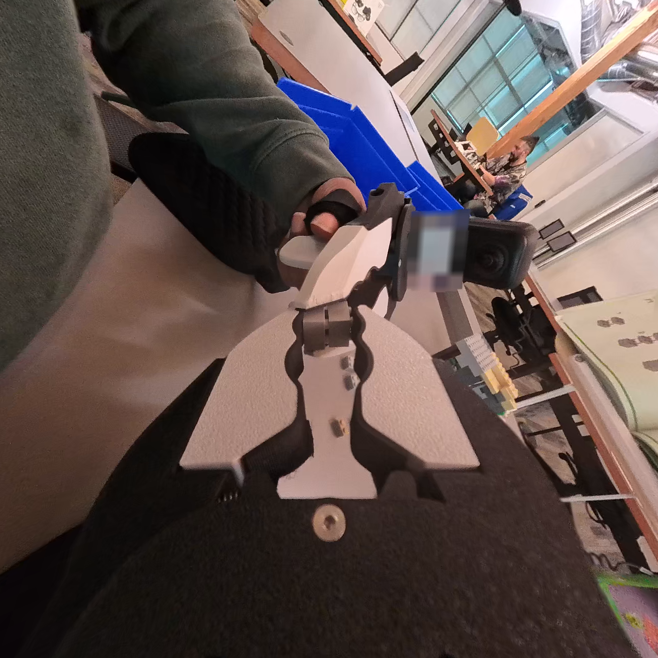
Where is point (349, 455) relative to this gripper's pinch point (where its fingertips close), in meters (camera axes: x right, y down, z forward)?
(0.020, 0.135, 0.130)

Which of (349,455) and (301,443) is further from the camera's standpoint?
(349,455)

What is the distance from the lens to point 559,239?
4287 mm

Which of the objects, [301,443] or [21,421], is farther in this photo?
[21,421]

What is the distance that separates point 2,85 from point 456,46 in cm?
660.8

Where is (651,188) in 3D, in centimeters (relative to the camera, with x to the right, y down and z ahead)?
(435.3, -189.5, 372.8)

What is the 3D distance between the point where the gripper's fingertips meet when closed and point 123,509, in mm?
108

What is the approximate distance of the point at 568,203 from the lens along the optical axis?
428.0cm

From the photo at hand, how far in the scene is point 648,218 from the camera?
12.356 feet

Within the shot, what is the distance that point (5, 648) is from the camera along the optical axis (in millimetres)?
105

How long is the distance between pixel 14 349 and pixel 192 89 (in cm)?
23.6

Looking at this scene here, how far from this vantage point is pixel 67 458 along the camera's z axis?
15.2cm

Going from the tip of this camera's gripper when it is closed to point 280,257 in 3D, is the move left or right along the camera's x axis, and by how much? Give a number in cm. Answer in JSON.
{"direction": "left", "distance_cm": 2.8}

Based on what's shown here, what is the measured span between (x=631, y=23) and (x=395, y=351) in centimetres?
533.3

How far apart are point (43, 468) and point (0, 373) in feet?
0.189

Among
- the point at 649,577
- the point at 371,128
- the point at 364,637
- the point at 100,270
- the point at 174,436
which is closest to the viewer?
the point at 364,637

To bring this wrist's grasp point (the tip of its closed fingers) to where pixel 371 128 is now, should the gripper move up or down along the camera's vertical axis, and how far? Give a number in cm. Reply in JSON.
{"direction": "up", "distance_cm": 41.1}

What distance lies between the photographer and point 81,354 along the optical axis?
0.177 meters

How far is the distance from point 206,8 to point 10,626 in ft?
1.256

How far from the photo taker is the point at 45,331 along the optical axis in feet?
0.563

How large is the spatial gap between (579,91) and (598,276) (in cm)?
235.7

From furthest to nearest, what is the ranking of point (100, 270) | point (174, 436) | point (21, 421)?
1. point (100, 270)
2. point (21, 421)
3. point (174, 436)

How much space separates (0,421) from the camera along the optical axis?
14.4cm

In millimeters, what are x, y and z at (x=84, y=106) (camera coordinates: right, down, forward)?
(-135, -123, 152)

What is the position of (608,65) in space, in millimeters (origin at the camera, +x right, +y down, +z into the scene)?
(3149, -2963, 3110)

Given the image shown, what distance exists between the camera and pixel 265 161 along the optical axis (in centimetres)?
24.1

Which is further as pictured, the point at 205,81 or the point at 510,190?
the point at 510,190
